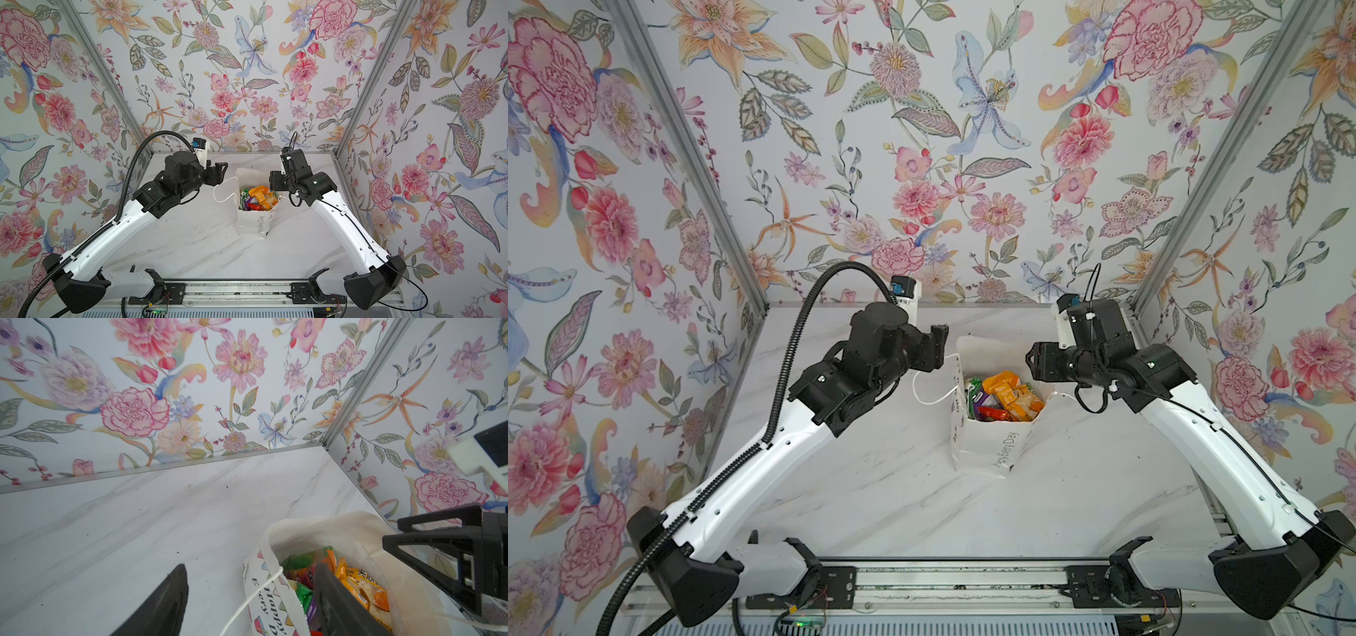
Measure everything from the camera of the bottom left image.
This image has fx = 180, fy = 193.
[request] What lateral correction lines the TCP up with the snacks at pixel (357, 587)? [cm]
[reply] Looks like 15.1 cm to the right.
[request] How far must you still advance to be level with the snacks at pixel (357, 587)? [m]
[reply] Approximately 0.092 m.
